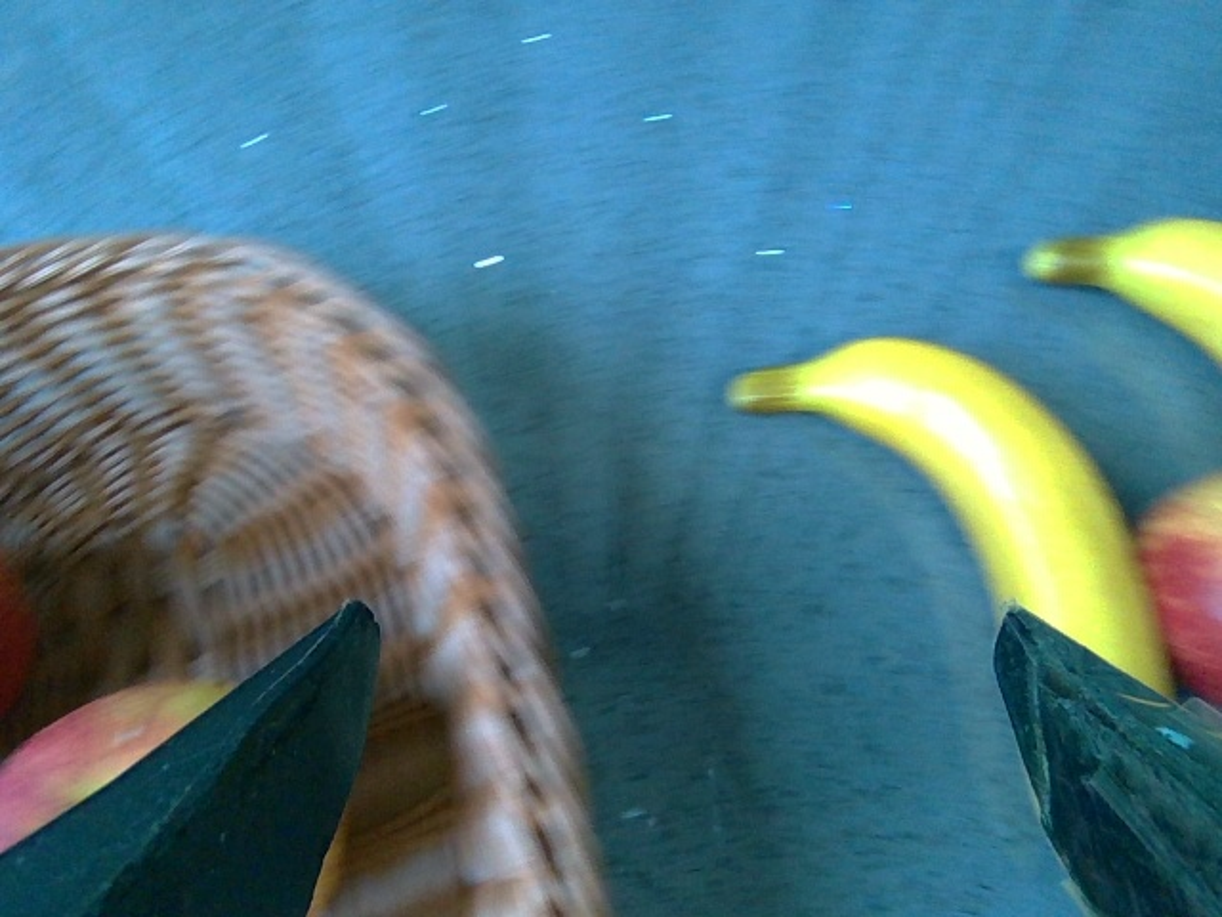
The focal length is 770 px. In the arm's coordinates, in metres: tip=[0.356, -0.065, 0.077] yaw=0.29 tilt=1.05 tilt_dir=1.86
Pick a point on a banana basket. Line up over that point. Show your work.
Banana basket: at (239, 453)
Spot straight below the gripper: (623, 785)
Gap right in the image ~ -0.131 m
Gap up in the image ~ 0.100 m
Image right, in the arm's axes = (cos(yaw), sin(yaw)) = (cos(0.29), sin(0.29)) = (0.958, 0.286)
Image up, in the arm's axes = (-sin(yaw), cos(yaw)) = (-0.286, 0.958)
Move = gap right * image right + gap up * image up = -0.131 * (0.958, 0.286) + 0.100 * (-0.286, 0.958) = (-0.154, 0.058) m
Goal = tip + move = (0.356, -0.065) + (-0.154, 0.058) = (0.202, -0.007) m
Length of the move = sqrt((-0.154)**2 + 0.058**2) = 0.165 m
Lined up already (within 0.02 m)? 0.165 >= 0.02, so no
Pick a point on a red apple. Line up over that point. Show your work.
Red apple: at (1180, 530)
Spot straight below the gripper: (623, 785)
Gap right in the image ~ 0.158 m
Gap up in the image ~ 0.064 m
Image right, in the arm's axes = (cos(yaw), sin(yaw)) = (cos(0.29), sin(0.29)) = (0.958, 0.286)
Image up, in the arm's axes = (-sin(yaw), cos(yaw)) = (-0.286, 0.958)
Move = gap right * image right + gap up * image up = 0.158 * (0.958, 0.286) + 0.064 * (-0.286, 0.958) = (0.133, 0.106) m
Goal = tip + move = (0.356, -0.065) + (0.133, 0.106) = (0.489, 0.041) m
Length of the move = sqrt(0.133**2 + 0.106**2) = 0.170 m
Lined up already (within 0.02 m)? 0.170 >= 0.02, so no
